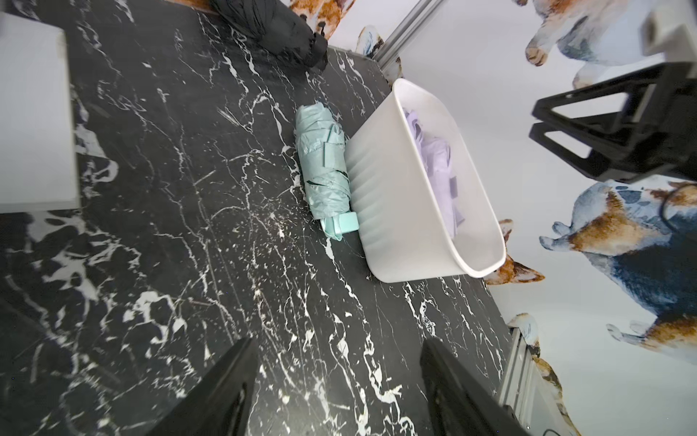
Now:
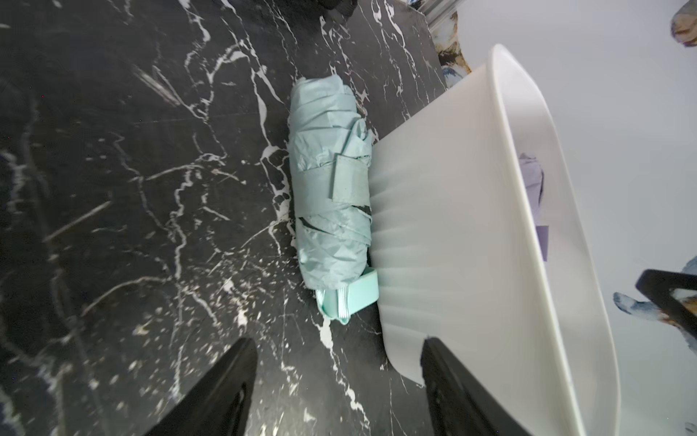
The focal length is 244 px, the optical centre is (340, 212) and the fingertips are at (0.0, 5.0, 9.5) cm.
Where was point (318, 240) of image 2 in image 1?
[319, 190]
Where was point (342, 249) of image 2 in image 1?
[333, 194]
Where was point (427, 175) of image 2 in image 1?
[374, 150]
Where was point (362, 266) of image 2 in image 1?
[346, 207]
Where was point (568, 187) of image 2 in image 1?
[465, 152]
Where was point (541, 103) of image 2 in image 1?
[440, 106]
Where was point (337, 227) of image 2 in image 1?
[328, 181]
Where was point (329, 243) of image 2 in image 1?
[325, 191]
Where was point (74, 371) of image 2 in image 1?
[211, 242]
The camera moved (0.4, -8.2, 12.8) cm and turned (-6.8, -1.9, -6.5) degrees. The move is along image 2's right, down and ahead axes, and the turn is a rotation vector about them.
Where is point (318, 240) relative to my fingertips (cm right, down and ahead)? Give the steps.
In image 1: (319, 190)
Lens distortion: small
With the camera's turn undone = (319, 190) rotated by (6.8, 1.9, 6.5) degrees = (331, 159)
Parallax in y = 159 - 240 = -81 px
Pixels from centre = 159 - 212 = -53 px
Depth = (focal length * move down - pixels from centre * move ahead) / parallax = (244 * (-8.2) - (-53) * 12.8) / (-81) = (-2000.8 - (-678.4)) / (-81) = -1322.4 / (-81) = 16.3 cm
Right of the camera ~ -1.5 cm
Down from the camera ~ 1.7 cm
From the fingertips = (right, down, depth) - fingertips = (-1.5, 1.7, 16.3) - (0.0, 5.0, 9.5) = (-1.5, -3.3, 6.8) cm
Would the fingertips close on that exact spot? no
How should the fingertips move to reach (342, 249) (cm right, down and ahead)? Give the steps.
In image 1: (333, 194)
Lens distortion: small
With the camera's turn undone = (333, 194) rotated by (6.8, 1.9, 6.5) degrees = (345, 164)
Parallax in y = 164 - 249 = -85 px
Pixels from centre = 164 - 212 = -48 px
Depth = (focal length * move down - pixels from centre * move ahead) / parallax = (244 * (-8.2) - (-48) * 12.8) / (-85) = (-2000.8 - (-614.4)) / (-85) = -1386.4 / (-85) = 16.3 cm
Right of the camera ~ 0.1 cm
Down from the camera ~ 2.3 cm
From the fingertips = (right, down, depth) - fingertips = (0.1, 2.3, 16.3) - (0.0, 5.0, 9.5) = (0.1, -2.7, 6.8) cm
Would the fingertips close on that exact spot? no
